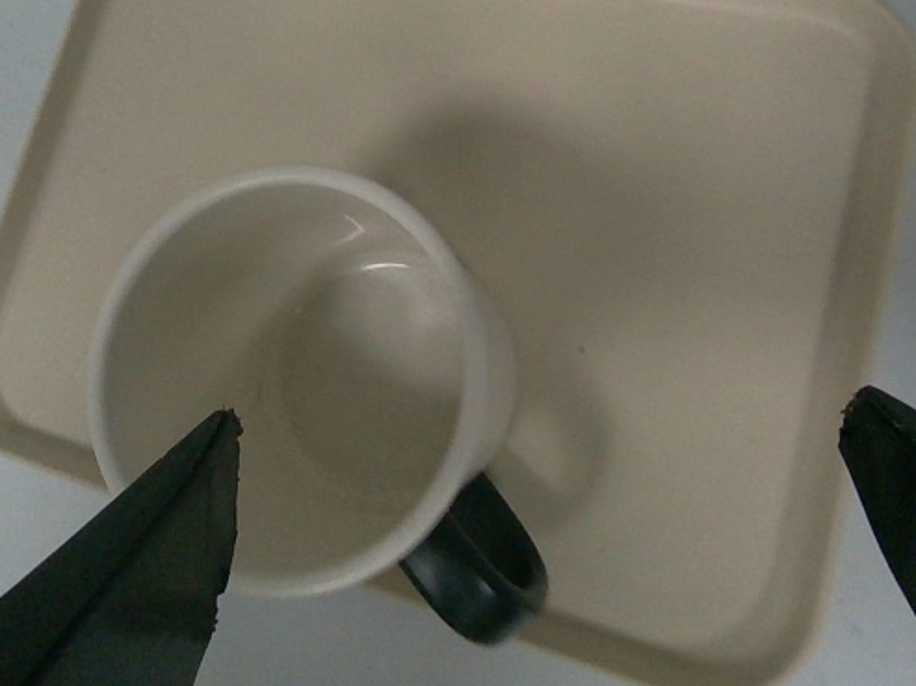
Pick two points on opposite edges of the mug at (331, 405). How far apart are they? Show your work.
Physical size ≈ 9.0 cm
Edges: (292, 595), (377, 185)
Size in pixels = √((377 - 292)² + (595 - 185)²) = 419 px
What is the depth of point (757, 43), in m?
0.247
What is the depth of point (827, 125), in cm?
23.6
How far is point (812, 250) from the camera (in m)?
0.229
